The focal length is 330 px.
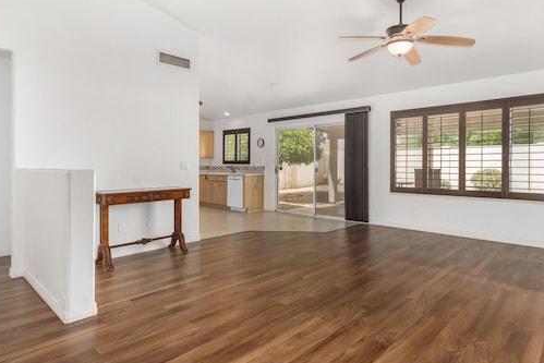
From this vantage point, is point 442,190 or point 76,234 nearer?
point 76,234

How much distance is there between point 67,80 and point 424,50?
444 cm

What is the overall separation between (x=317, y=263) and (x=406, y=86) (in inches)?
142

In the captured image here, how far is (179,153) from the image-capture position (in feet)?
16.0

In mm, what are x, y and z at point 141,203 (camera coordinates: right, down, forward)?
(-1677, 281, 4483)

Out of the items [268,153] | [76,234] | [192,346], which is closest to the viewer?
[192,346]

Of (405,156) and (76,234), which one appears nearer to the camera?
(76,234)

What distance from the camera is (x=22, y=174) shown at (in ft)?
11.8

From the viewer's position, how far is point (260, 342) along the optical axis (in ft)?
7.09

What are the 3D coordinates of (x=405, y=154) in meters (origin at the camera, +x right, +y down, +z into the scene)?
(2.42, -0.49, 5.82)

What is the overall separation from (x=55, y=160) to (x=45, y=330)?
2.09 meters

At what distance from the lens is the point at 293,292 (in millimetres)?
2981

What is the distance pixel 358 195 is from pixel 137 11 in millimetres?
4720

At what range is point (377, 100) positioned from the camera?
620 centimetres

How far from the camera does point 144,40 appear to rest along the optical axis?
4512 mm

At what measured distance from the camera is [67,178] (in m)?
2.63

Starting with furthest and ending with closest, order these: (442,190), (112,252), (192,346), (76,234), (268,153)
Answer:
(268,153) → (442,190) → (112,252) → (76,234) → (192,346)

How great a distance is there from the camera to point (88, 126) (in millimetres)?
4106

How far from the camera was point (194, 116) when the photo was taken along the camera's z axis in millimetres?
5016

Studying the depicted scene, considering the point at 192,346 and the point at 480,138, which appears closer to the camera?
the point at 192,346

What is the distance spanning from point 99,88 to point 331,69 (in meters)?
3.33

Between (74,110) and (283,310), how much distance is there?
10.7ft

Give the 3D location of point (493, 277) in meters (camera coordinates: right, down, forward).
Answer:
(2.28, 0.99, 3.24)
